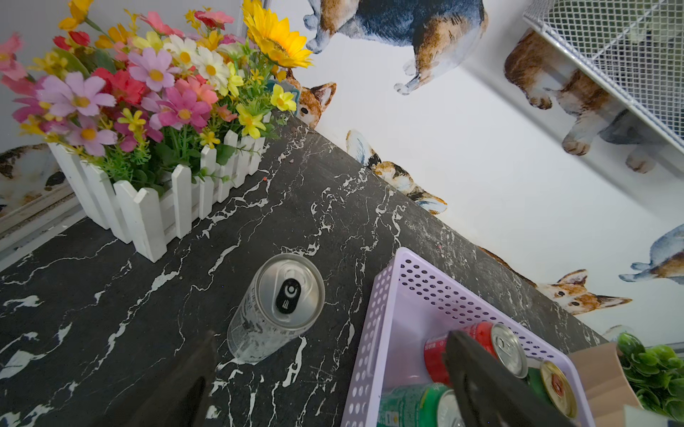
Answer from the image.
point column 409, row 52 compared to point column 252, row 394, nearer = point column 252, row 394
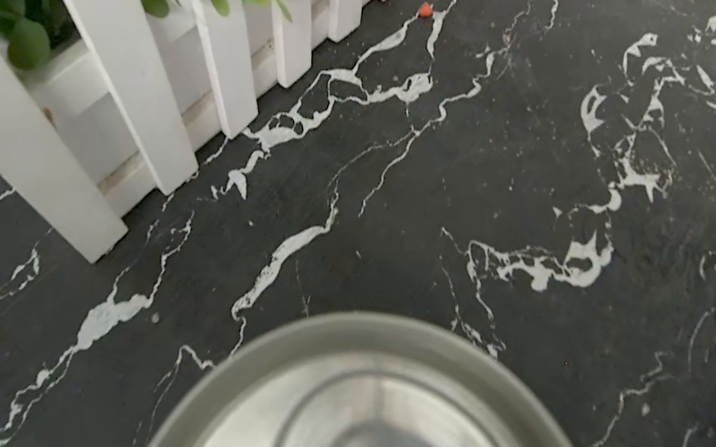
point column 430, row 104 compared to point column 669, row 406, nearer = point column 669, row 406
